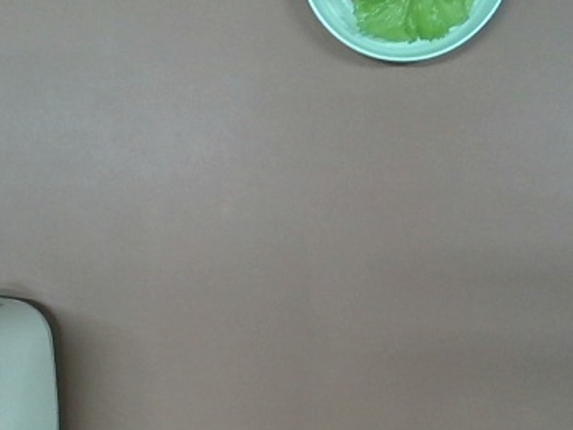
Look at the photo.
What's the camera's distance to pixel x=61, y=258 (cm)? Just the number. 66.1
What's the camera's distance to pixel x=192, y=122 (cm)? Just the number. 64.6
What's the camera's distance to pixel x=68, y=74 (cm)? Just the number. 65.2
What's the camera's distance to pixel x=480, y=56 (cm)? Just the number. 62.7
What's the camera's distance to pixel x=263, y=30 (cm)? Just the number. 63.8
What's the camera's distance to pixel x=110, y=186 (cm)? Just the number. 65.4
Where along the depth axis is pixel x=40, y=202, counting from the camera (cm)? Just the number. 65.9
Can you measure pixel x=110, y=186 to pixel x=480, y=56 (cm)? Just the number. 38.6
